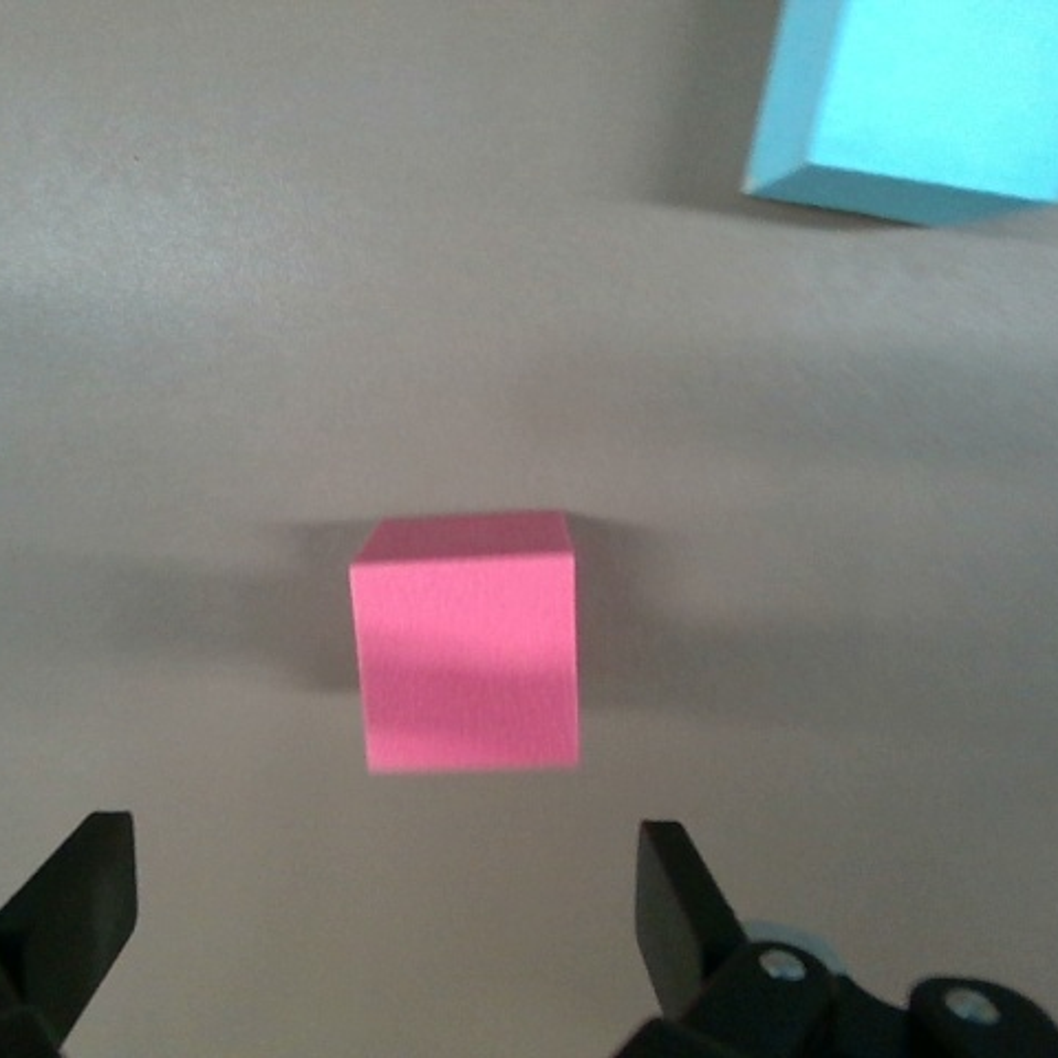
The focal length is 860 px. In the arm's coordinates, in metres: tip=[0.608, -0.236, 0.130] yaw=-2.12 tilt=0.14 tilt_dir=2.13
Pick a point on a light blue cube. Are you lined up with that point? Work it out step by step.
Light blue cube: at (933, 100)
Going straight down, the gripper lands at: (419, 711)
Error right in the picture ≈ 0.119 m
Error up in the picture ≈ 0.148 m
Picture right, in the arm's axes = (cos(yaw), sin(yaw)) = (cos(-2.12), sin(-2.12)) = (-0.522, -0.853)
Picture up, in the arm's axes = (-sin(yaw), cos(yaw)) = (0.853, -0.522)
Move = error right * picture right + error up * picture up = 0.119 * (-0.522, -0.853) + 0.148 * (0.853, -0.522) = (0.064, -0.179) m
Goal = tip + move = (0.608, -0.236) + (0.064, -0.179) = (0.672, -0.415) m
Length of the move = sqrt(0.064^2 + (-0.179)^2) = 0.190 m
Lined up (within 0.02 m)? 0.190 >= 0.02, so no
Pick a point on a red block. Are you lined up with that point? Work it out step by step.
Red block: at (466, 640)
Going straight down, the gripper lands at: (419, 711)
Error right in the picture ≈ 0.012 m
Error up in the picture ≈ 0.020 m
Picture right, in the arm's axes = (cos(yaw), sin(yaw)) = (cos(-2.12), sin(-2.12)) = (-0.522, -0.853)
Picture up, in the arm's axes = (-sin(yaw), cos(yaw)) = (0.853, -0.522)
Move = error right * picture right + error up * picture up = 0.012 * (-0.522, -0.853) + 0.020 * (0.853, -0.522) = (0.011, -0.021) m
Goal = tip + move = (0.608, -0.236) + (0.011, -0.021) = (0.619, -0.257) m
Length of the move = sqrt(0.011^2 + (-0.021)^2) = 0.024 m
Lined up (within 0.02 m)? 0.024 >= 0.02, so no
